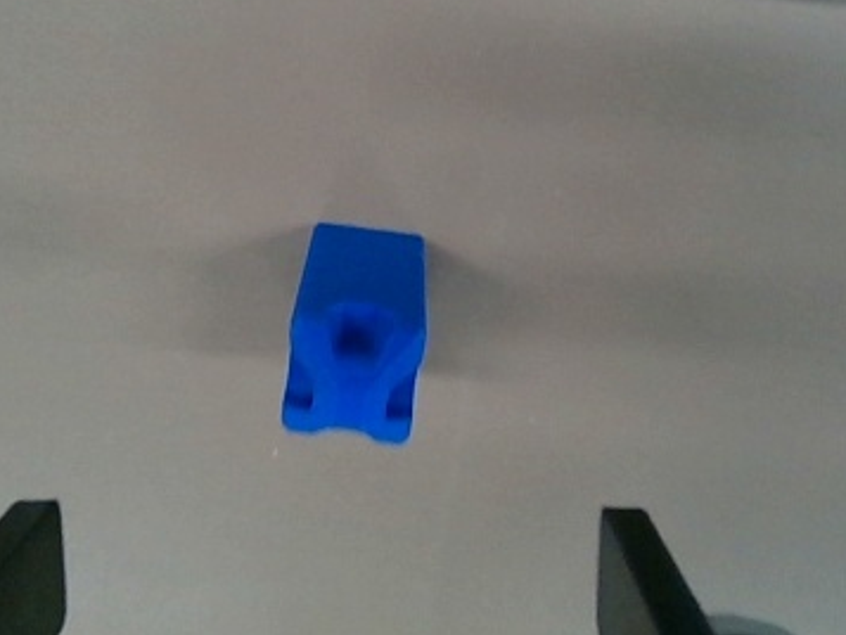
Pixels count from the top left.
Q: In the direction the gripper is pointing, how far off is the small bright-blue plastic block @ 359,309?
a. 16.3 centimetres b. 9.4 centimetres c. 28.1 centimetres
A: a
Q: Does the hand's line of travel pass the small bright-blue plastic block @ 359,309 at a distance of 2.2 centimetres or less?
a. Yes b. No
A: a
